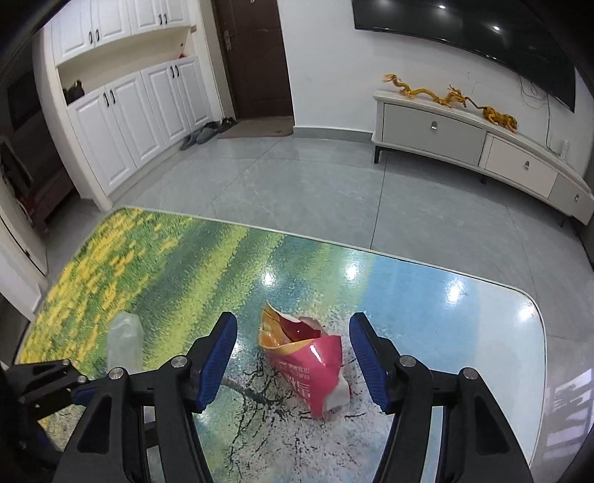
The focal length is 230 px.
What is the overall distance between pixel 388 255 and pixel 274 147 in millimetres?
1539

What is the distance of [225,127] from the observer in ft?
6.493

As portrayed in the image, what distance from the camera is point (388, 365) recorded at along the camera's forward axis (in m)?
0.072

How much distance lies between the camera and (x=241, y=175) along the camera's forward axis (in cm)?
125.3

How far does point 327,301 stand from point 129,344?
0.161 metres

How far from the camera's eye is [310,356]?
0.327 ft

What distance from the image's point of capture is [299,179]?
1.145 m

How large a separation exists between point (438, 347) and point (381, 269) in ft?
0.229

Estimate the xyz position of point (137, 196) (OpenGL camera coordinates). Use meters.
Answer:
(-1.173, 0.470, -1.380)

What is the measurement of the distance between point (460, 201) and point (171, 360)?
127.2 cm

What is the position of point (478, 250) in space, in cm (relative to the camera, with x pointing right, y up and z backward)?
(76.2, 3.3, -71.1)

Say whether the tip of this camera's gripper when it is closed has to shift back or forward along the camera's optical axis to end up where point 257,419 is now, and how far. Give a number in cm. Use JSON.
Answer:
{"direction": "back", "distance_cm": 2.5}

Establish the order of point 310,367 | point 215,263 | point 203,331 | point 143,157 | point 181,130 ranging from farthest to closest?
1. point 181,130
2. point 143,157
3. point 215,263
4. point 203,331
5. point 310,367

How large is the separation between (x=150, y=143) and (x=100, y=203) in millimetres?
672

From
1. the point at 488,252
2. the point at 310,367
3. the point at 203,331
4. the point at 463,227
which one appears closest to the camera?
the point at 310,367

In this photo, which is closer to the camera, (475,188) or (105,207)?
(475,188)

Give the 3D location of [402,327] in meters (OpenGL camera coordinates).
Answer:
(0.069, -0.043, -0.128)

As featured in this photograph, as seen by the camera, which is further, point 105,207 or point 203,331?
point 105,207

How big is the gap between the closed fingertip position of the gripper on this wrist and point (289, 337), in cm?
1.7

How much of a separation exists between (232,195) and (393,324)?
1.119 metres

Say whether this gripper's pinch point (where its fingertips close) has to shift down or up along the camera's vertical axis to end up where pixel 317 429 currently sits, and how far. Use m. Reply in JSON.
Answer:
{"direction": "down", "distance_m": 0.055}

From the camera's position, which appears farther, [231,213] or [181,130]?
[181,130]

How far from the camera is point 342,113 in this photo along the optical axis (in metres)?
1.294

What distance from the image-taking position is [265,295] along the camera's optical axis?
6.23 inches

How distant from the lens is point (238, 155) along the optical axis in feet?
4.877

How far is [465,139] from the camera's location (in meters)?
0.821

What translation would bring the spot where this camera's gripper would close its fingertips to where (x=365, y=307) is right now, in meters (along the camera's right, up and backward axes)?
(0.046, 0.005, -0.013)
